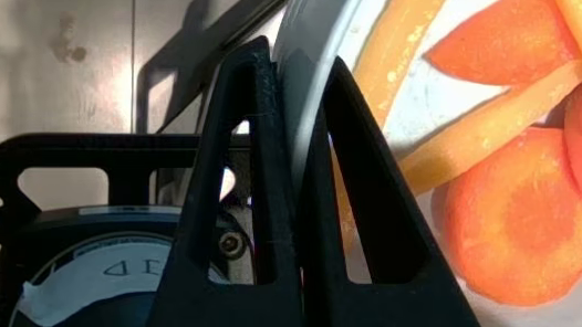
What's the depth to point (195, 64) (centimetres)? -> 109.4 cm
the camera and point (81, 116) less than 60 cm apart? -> Nope
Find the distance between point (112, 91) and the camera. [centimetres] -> 108.0 cm
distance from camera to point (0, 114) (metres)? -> 1.049 m
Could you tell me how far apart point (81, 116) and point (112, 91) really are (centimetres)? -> 6.2 cm
